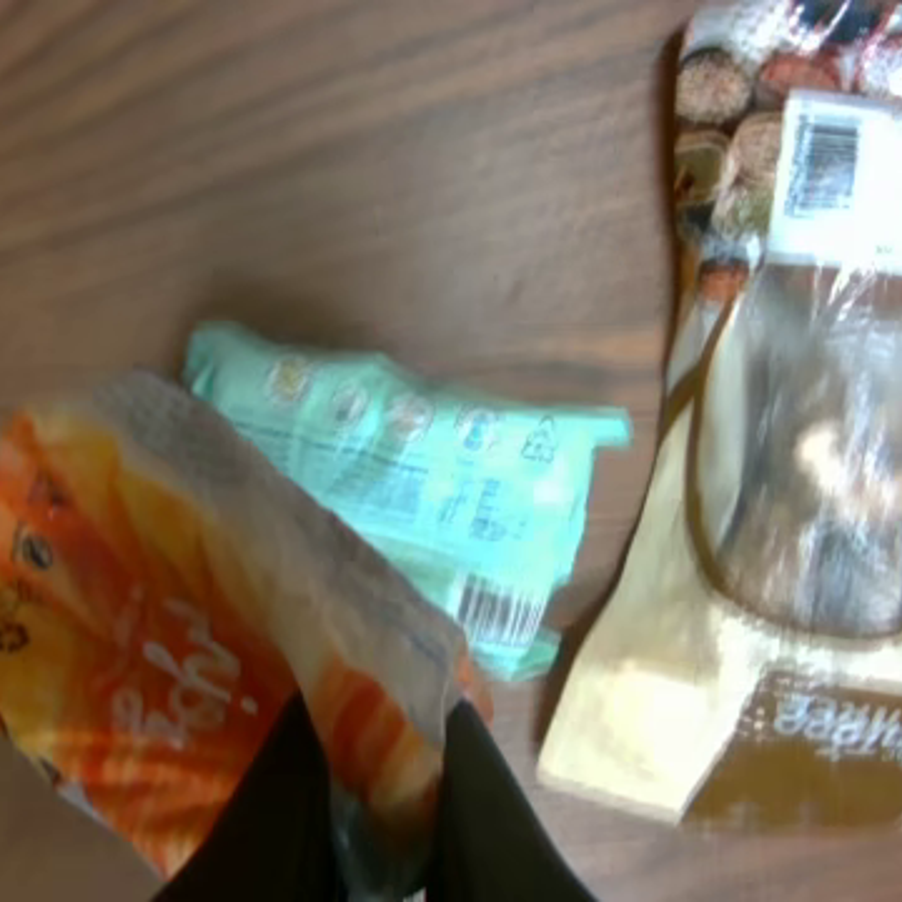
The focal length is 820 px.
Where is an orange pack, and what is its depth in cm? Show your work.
Position in the image: (176, 597)
Opposite edges: (83, 805), (315, 507)
Size in pixels = sqrt((315 - 83)^2 + (805 - 507)^2) = 378 px
Real size: about 4.9 cm
Depth = focal length * real size / size in pixels = 820 * 4.9 / 378 = 10.6 cm
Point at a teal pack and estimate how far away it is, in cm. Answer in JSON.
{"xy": [449, 467], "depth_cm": 21.2}
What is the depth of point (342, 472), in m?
0.211
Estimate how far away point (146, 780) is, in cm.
10.0
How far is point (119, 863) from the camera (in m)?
0.259
